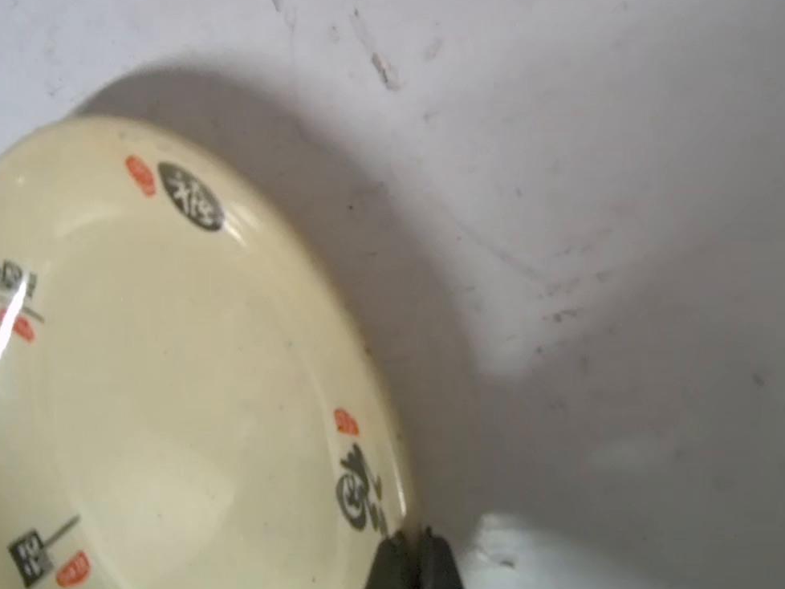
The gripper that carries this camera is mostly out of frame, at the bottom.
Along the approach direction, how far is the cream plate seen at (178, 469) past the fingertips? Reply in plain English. Depth-wise, along the approach, the cream plate seen at (178, 469) lies in front of the fingers by 3.0 cm.
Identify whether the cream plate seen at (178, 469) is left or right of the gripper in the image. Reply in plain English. Relative to the end effector, the cream plate seen at (178, 469) falls on the left.
